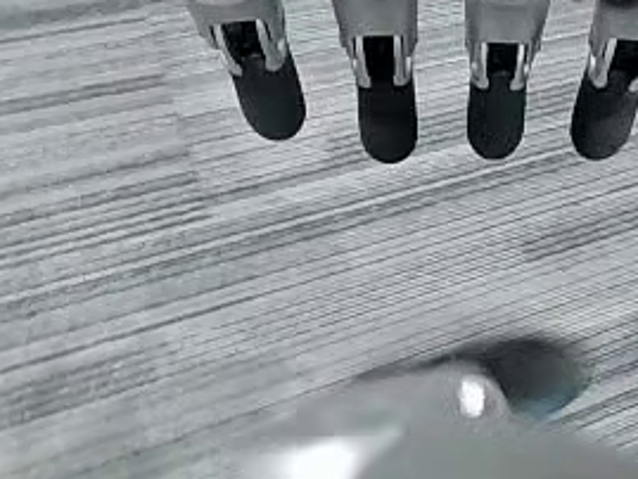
As for the point at <186, 340> and the point at <278, 65>, the farther away is the point at <186, 340>.
Along the camera's viewing axis, the point at <503, 162> is 64.3 cm out.
The camera's distance to the point at <84, 221> comes out to 59.5 cm.
The segment joining the point at <193, 60> and the point at <278, 65> has a length of 50.0 cm.
The point at <281, 245> appears at a camera distance of 60.4 cm.
